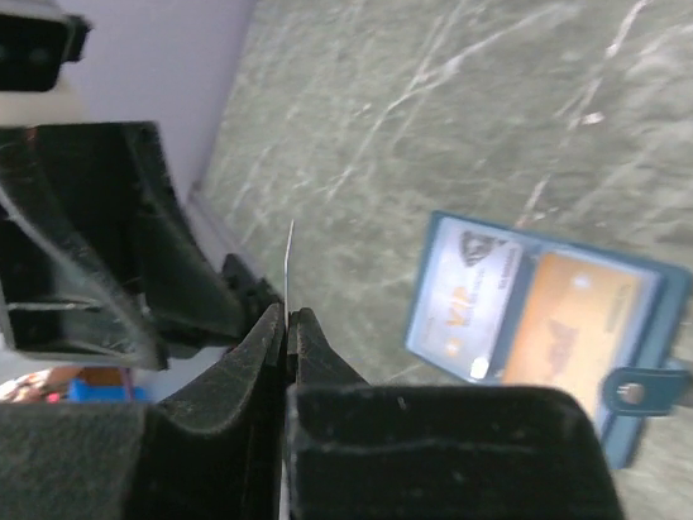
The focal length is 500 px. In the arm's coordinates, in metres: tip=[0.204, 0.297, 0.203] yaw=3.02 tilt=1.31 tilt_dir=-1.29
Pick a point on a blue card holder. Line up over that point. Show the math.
Blue card holder: pixel (640, 383)
Where the gripper would land: (603, 331)
Gap right in the image ~ 0.015 m
Gap up in the image ~ -0.024 m
Image right, in the arm's axes = (cos(yaw), sin(yaw)) = (cos(3.02), sin(3.02)) = (-0.993, 0.121)
Image up, in the arm's axes = (-sin(yaw), cos(yaw)) = (-0.121, -0.993)
Move = gap right * image right + gap up * image up = 0.015 * (-0.993, 0.121) + (-0.024) * (-0.121, -0.993) = (-0.012, 0.026) m
Goal = tip + move = (0.204, 0.297) + (-0.012, 0.026) = (0.192, 0.323) m
Length of the move = sqrt((-0.012)**2 + 0.026**2) = 0.029 m
Lined up already (within 0.02 m)? 0.029 >= 0.02, so no
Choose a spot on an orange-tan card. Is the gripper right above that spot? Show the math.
Orange-tan card: pixel (582, 301)
Where the gripper would land: (603, 331)
Gap right in the image ~ -0.009 m
Gap up in the image ~ 0.016 m
Image right, in the arm's axes = (cos(yaw), sin(yaw)) = (cos(3.02), sin(3.02)) = (-0.993, 0.121)
Image up, in the arm's axes = (-sin(yaw), cos(yaw)) = (-0.121, -0.993)
Move = gap right * image right + gap up * image up = -0.009 * (-0.993, 0.121) + 0.016 * (-0.121, -0.993) = (0.007, -0.017) m
Goal = tip + move = (0.204, 0.297) + (0.007, -0.017) = (0.211, 0.280) m
Length of the move = sqrt(0.007**2 + (-0.017)**2) = 0.018 m
Lined up (within 0.02 m)? 0.018 < 0.02, so yes
